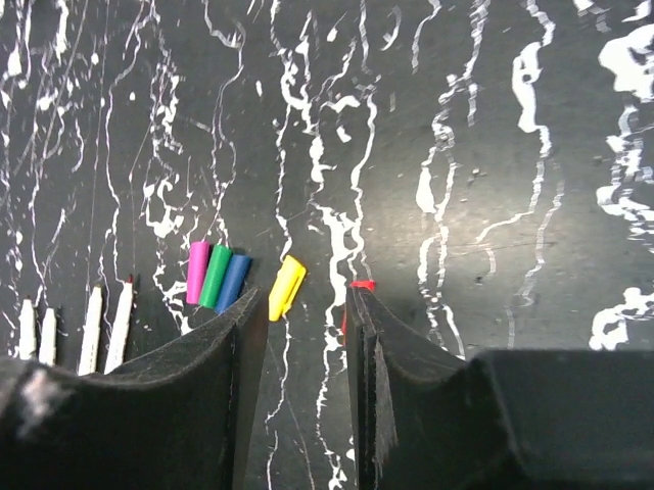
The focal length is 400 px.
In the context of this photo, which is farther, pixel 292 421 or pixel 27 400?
pixel 292 421

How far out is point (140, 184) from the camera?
0.292 metres

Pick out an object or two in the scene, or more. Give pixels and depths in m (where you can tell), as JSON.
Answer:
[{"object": "yellow cap", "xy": [286, 287], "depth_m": 0.251}, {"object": "red cap", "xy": [360, 285]}]

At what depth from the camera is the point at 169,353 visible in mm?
82

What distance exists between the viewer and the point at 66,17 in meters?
0.316

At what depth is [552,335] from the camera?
22.3 centimetres

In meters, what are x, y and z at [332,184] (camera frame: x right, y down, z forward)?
(0.003, -0.041, 0.257)

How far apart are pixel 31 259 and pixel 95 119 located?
0.398 feet

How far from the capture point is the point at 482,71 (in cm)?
23.8

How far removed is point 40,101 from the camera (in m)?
0.318

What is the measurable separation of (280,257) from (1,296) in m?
0.239

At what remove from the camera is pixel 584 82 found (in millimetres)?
225

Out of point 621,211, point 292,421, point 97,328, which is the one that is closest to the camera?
point 621,211

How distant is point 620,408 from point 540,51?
0.843 ft

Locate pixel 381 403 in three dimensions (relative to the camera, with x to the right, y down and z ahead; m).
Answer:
(0.009, 0.025, 0.066)

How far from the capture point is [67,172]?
12.14 inches

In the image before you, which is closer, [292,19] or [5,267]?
[292,19]

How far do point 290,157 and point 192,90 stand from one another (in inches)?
3.61
